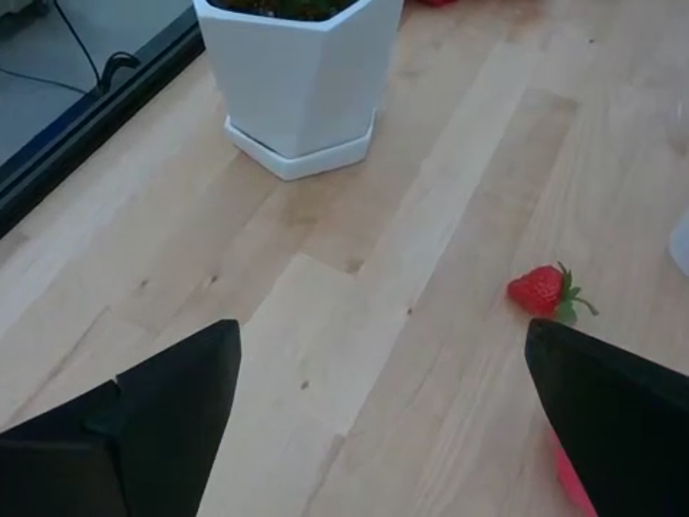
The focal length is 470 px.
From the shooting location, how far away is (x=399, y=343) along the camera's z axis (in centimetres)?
30.5

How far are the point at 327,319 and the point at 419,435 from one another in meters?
0.094

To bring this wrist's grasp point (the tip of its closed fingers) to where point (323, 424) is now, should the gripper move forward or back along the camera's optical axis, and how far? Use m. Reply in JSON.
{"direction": "forward", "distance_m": 0.170}

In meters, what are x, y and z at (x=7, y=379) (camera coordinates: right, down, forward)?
(-0.218, 0.078, 0.297)

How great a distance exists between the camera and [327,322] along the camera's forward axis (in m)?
0.314

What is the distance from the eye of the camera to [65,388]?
0.293m

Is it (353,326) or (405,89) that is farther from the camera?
(405,89)

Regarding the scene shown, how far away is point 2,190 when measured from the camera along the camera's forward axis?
0.360m

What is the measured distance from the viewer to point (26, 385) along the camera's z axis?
0.294 metres

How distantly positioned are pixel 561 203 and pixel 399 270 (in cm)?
14.3

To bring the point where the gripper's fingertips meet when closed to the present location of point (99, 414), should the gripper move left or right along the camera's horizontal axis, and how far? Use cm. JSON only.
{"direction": "left", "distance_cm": 4.4}

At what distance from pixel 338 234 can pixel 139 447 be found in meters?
0.290

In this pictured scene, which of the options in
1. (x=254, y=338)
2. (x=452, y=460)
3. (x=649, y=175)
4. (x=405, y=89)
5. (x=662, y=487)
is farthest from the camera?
(x=405, y=89)

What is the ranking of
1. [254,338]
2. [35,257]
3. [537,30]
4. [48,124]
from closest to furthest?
1. [254,338]
2. [35,257]
3. [537,30]
4. [48,124]

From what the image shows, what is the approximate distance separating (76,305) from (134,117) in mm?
189

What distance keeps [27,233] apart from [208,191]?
5.55 inches

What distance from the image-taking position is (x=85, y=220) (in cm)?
36.2

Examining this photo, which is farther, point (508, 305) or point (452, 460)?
point (508, 305)

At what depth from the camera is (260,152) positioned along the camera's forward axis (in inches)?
14.60

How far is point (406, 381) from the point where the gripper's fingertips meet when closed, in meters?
0.194

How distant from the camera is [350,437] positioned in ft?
0.903

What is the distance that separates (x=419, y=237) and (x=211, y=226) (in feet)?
0.520

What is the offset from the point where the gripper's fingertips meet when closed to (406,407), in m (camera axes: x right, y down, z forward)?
(0.028, 0.071, 0.174)

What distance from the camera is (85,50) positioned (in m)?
1.874

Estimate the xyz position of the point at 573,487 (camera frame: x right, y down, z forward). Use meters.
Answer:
(0.124, 0.124, 0.248)

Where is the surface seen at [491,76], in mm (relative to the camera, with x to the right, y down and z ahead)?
(140, -173, 442)

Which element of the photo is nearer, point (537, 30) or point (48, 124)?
point (537, 30)
